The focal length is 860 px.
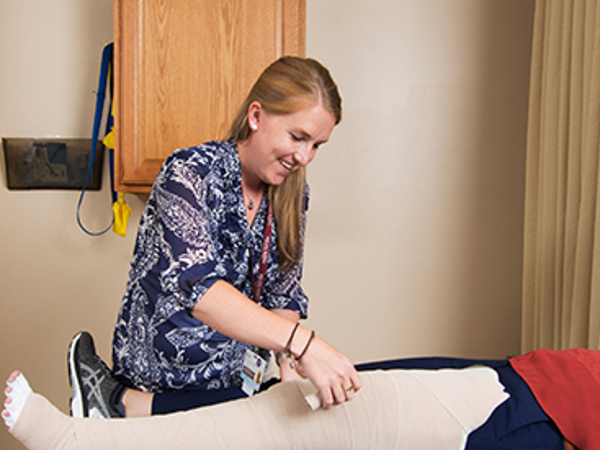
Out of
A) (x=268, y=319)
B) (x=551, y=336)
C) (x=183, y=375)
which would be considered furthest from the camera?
(x=551, y=336)

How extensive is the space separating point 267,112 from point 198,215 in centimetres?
26

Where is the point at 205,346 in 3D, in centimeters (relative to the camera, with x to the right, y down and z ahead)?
(-17, 22, 157)

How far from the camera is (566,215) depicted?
2.01 meters

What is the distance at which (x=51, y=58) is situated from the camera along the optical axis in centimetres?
233

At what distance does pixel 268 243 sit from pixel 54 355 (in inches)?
38.9

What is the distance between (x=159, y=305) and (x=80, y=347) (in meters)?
0.18

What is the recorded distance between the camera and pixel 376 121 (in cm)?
239

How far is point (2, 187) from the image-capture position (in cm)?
234

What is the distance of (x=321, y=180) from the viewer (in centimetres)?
238

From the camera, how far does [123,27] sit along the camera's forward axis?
210 cm

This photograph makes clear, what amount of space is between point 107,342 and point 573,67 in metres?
1.41

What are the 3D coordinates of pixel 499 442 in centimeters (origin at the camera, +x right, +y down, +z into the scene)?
(29, 31, 124)

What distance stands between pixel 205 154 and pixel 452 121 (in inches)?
45.5

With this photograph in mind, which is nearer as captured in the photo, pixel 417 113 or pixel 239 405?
pixel 239 405

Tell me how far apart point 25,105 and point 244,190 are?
1.01 meters

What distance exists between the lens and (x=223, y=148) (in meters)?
1.47

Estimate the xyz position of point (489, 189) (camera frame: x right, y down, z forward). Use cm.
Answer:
(53, -10, 242)

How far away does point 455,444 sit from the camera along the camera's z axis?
123 centimetres

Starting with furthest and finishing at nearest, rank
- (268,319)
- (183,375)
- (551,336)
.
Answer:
(551,336), (183,375), (268,319)

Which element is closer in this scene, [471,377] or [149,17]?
[471,377]

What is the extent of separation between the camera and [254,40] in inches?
83.4

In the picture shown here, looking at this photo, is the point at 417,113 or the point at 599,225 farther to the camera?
the point at 417,113
